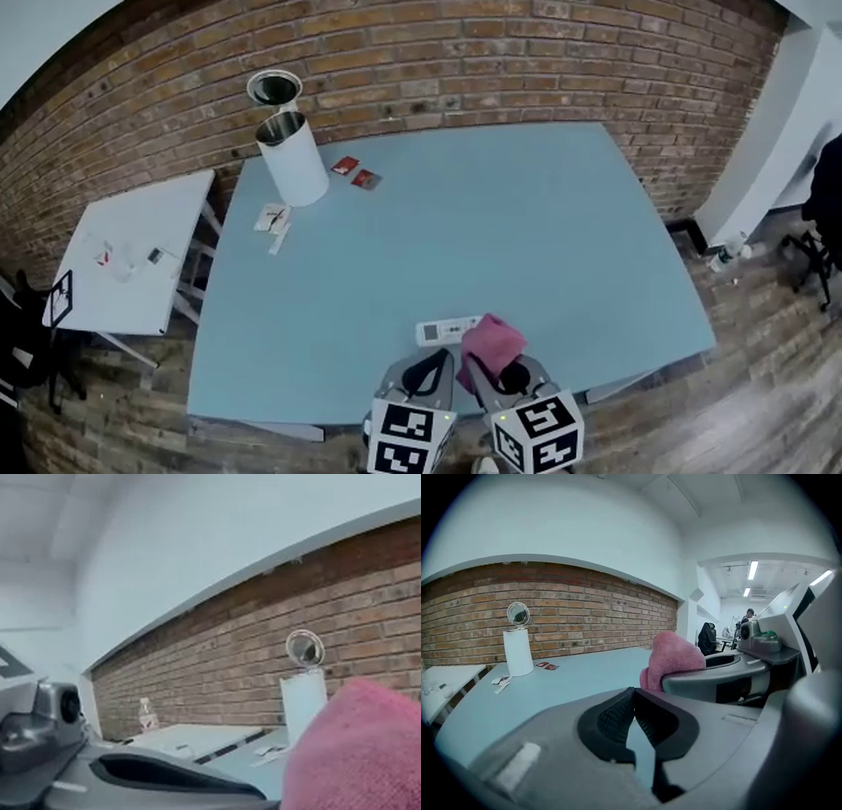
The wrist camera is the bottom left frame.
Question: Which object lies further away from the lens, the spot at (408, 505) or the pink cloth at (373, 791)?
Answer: the spot at (408, 505)

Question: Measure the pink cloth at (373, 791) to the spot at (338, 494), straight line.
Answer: 88.2 cm

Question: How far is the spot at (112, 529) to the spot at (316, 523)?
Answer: 235.3 cm

